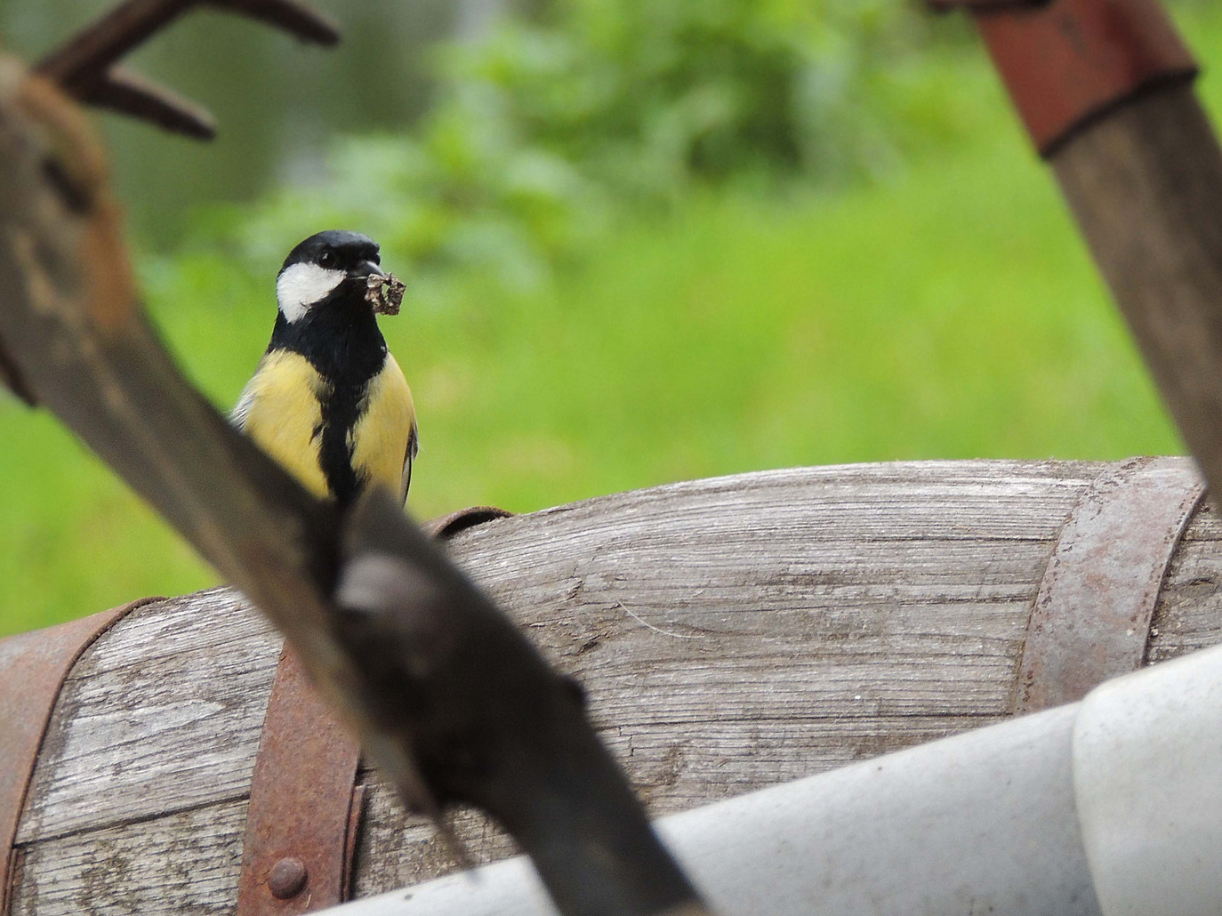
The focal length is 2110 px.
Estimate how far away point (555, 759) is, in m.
0.391
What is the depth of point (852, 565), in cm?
57.0
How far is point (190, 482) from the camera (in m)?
0.377
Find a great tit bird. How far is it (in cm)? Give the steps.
Pixel: (333, 375)
Opposite edges: (322, 233), (341, 503)
Size in pixels = sqrt((341 - 322)^2 + (503 - 233)^2) = 271 px
Actual size: about 9.0 cm
Depth = focal length * actual size / size in pixels = 2110 * 9.0 / 271 = 70.1 cm
